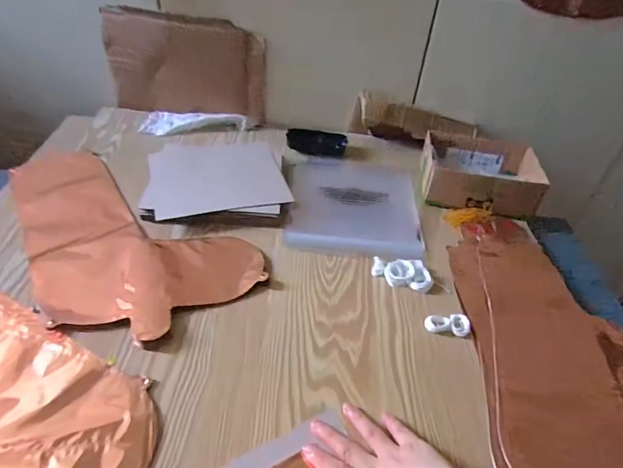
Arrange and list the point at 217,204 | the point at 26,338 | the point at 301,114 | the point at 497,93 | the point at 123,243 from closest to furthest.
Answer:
the point at 26,338, the point at 123,243, the point at 217,204, the point at 497,93, the point at 301,114

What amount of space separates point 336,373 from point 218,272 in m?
0.196

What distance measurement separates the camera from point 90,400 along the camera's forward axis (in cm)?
40.6

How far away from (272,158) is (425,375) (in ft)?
1.405

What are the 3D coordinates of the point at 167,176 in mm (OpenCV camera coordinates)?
(-218, -88, 649)

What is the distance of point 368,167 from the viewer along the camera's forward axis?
745mm

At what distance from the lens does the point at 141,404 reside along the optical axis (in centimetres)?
40.6

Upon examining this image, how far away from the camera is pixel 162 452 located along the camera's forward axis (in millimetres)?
376

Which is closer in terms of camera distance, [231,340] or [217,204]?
[231,340]

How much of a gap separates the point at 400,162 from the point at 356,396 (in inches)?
17.89

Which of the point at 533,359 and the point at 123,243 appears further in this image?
the point at 123,243

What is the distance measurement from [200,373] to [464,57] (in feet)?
2.313

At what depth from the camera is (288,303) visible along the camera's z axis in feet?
1.676

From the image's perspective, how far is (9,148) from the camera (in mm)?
1041

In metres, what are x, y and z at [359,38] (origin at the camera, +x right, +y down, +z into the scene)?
(0.092, -0.370, 0.790)

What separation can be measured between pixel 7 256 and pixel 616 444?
2.401ft

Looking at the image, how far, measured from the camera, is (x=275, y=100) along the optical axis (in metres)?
0.837

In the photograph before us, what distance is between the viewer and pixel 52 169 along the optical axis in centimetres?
67.3

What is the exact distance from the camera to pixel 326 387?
434 millimetres

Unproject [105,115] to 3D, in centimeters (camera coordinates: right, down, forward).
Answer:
(-38.5, -22.1, 80.1)

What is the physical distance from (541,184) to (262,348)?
0.484 meters

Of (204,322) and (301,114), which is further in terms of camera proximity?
(301,114)

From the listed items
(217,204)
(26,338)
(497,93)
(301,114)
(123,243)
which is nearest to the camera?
(26,338)
